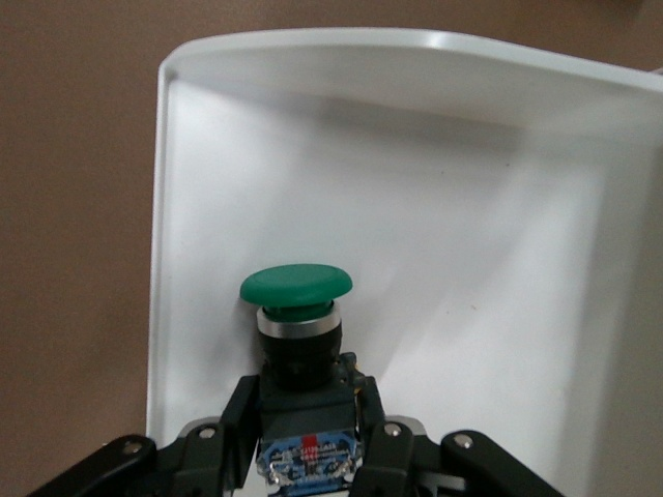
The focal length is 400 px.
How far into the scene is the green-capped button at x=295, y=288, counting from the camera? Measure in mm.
132
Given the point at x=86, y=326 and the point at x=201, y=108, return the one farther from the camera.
point at x=86, y=326
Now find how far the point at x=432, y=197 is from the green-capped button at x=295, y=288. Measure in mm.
73
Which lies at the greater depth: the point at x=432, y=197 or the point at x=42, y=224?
point at x=42, y=224
